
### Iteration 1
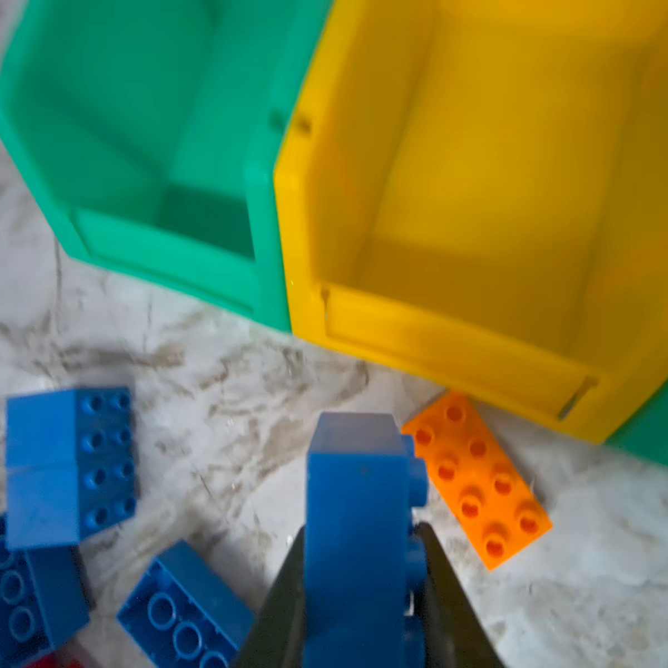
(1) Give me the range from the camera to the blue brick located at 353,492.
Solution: It's roughly 7.1 cm from the lens.

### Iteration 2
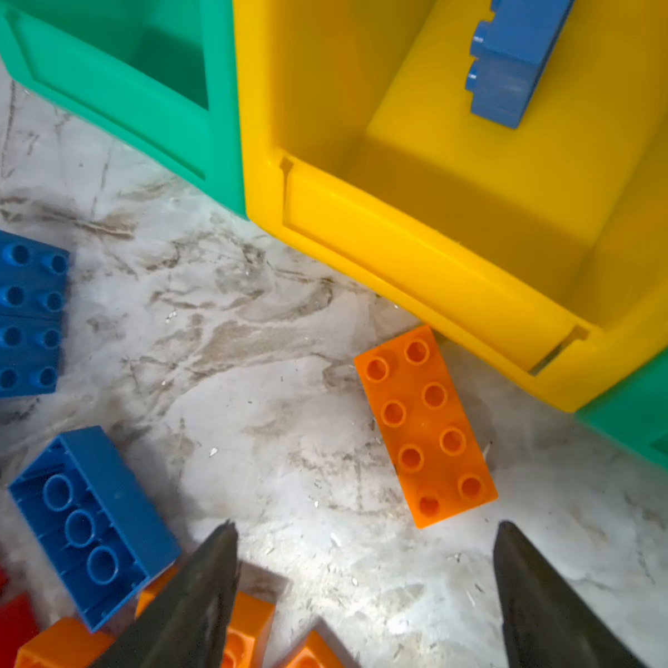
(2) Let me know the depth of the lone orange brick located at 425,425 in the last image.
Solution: The camera is 14.0 cm from the lone orange brick located at 425,425 in the last image.
